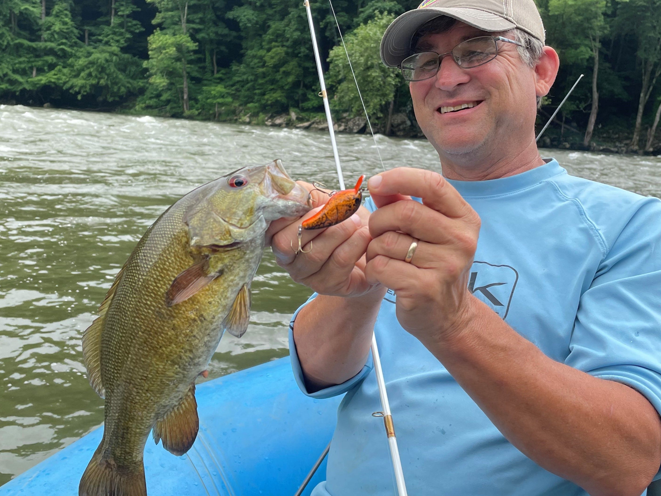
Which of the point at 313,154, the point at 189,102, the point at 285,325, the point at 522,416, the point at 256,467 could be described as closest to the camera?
the point at 522,416

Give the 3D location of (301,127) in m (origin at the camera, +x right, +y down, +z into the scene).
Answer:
(-1.68, -6.95, 34.50)

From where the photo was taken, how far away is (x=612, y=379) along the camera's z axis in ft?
5.22

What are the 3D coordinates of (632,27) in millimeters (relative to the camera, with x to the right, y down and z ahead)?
(15992, -11682, 32467)

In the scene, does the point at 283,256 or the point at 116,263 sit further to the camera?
the point at 116,263

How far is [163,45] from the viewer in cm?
4396

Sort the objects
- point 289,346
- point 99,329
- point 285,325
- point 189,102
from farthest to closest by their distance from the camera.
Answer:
point 189,102
point 285,325
point 289,346
point 99,329

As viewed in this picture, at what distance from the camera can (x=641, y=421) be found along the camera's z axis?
5.03ft

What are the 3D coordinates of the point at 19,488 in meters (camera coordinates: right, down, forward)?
(-1.28, 0.99, 2.41)

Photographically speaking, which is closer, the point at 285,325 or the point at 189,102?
the point at 285,325

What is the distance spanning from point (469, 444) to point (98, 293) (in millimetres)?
5210

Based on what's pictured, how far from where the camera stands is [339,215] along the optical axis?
1430 millimetres

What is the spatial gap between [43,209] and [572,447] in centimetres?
904

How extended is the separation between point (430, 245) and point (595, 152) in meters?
31.3

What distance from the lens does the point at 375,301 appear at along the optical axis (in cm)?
186

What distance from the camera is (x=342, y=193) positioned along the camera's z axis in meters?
1.44

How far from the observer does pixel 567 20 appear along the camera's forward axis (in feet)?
102

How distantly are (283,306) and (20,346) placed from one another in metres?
2.62

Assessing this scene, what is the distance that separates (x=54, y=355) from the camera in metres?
5.01

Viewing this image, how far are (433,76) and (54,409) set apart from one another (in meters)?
3.70

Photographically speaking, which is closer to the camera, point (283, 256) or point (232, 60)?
point (283, 256)

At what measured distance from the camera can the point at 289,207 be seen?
1.61m

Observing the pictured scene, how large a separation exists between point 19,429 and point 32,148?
487 inches
